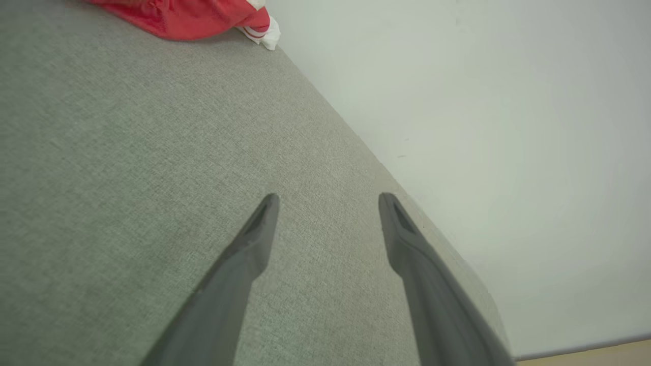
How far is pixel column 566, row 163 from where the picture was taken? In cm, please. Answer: Somewhere near 58.4 cm.
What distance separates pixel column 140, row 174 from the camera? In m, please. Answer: 0.148 m from the camera.
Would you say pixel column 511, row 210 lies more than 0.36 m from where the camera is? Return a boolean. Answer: True
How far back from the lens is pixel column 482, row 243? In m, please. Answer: I'd estimate 0.774 m.
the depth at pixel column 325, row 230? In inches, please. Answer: I'd say 9.5 in.
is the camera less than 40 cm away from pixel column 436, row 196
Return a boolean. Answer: False
